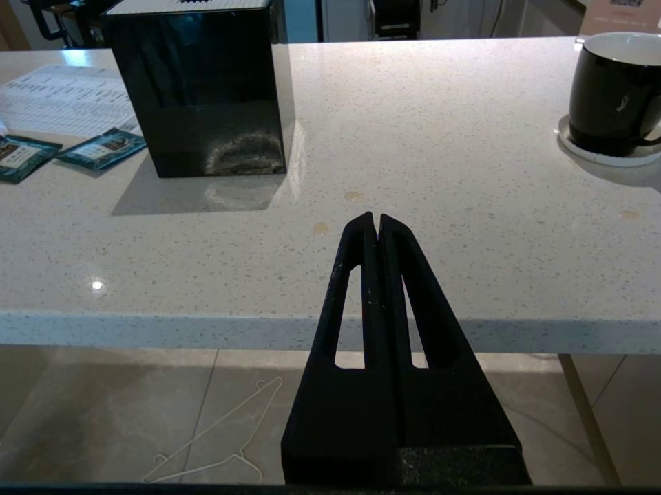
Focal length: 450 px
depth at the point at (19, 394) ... 124.1 cm.
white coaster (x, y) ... (622, 161)
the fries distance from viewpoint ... Can't see any fries.
